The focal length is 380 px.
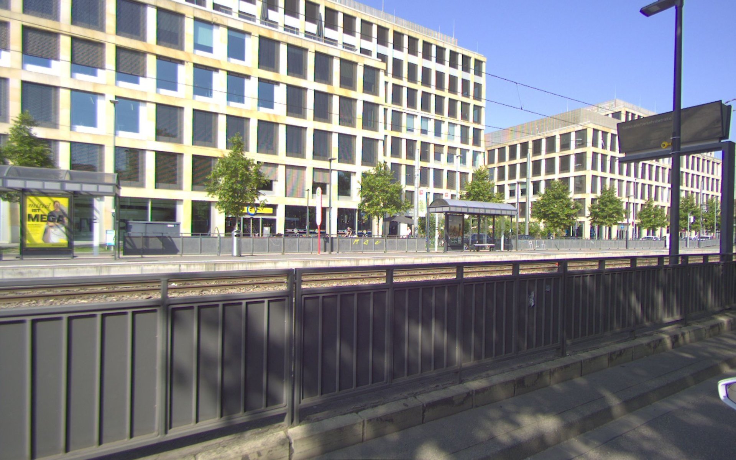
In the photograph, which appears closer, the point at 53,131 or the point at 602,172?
the point at 53,131

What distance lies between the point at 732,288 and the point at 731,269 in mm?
340

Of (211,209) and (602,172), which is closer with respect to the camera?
(211,209)

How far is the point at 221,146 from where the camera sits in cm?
3301

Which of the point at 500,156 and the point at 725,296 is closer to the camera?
the point at 725,296

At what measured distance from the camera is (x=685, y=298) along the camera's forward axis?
5.47 metres

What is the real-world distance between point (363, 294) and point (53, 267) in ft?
29.9

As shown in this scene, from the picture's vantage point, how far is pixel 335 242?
1917cm

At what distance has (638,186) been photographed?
7198 centimetres

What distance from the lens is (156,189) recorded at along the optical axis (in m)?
30.6

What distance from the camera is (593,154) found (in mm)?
64052

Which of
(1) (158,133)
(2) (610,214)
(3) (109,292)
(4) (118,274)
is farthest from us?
(2) (610,214)

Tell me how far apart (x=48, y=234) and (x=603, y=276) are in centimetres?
1773

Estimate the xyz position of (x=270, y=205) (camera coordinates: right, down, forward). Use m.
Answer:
(-9.51, -2.50, 35.63)

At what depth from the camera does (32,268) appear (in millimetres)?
9835

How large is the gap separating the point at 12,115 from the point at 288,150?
19.8 m

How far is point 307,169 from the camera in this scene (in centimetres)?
3723

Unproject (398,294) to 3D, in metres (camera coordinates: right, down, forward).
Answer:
(0.47, 1.03, 6.49)

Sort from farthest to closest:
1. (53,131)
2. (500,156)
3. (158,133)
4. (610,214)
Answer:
(500,156) → (610,214) → (158,133) → (53,131)

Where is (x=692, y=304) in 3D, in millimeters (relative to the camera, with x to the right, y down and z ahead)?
(4757, 1024, 5579)

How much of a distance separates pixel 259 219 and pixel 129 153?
11.3 m

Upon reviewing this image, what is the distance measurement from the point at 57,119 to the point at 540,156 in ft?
226

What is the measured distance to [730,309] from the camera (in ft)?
20.5
